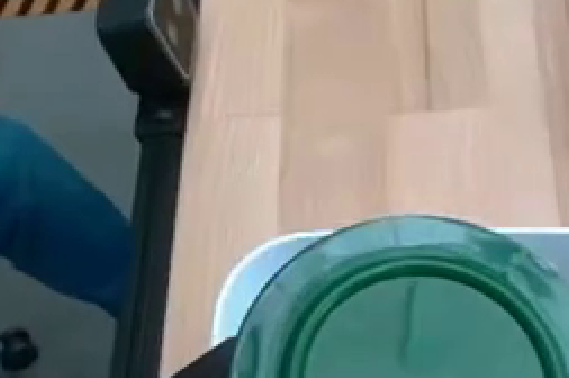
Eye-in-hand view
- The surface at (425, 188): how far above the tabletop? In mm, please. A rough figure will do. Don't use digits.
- zero millimetres
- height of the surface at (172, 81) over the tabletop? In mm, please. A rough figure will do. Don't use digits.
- sixteen millimetres
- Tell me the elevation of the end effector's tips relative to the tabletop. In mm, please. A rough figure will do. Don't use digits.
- one hundred sixty-one millimetres
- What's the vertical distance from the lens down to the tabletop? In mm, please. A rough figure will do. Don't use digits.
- two hundred sixty-seven millimetres
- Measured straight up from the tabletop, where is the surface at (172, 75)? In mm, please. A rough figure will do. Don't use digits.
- nineteen millimetres
